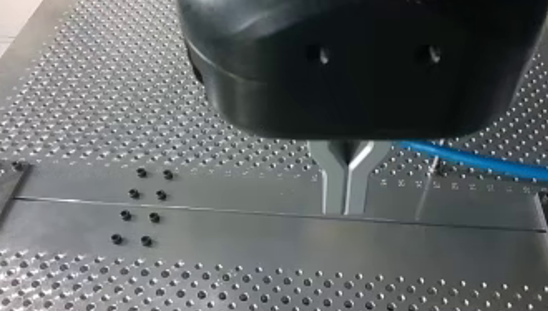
Prompt: Give me the range from the camera to the spot at 406,177.
(A) 0.573 meters
(B) 1.557 meters
(C) 0.944 meters
Response: A

Prompt: Quick one: depth of the spot at 407,250?
(A) 0.507 meters
(B) 0.356 meters
Response: A

Prompt: How far does the camera sit from the spot at 27,220?
(A) 0.287 meters
(B) 0.549 meters
Response: B

Prompt: In the actual world, the spot at 9,95 is how far from the spot at 407,250?
(A) 0.353 meters
(B) 0.543 meters
Response: B

Prompt: Ranking the spot at 9,95 and the spot at 480,235 by distance from the camera, which comes out farther?
(A) the spot at 480,235
(B) the spot at 9,95
Response: B

Prompt: Are the camera and the spot at 268,177 separated by more than 0.31 meters?
(A) No
(B) Yes
Response: B

Prompt: How much distance separates the camera from the spot at 450,142?
(A) 0.607 meters
(B) 0.931 meters
Response: A

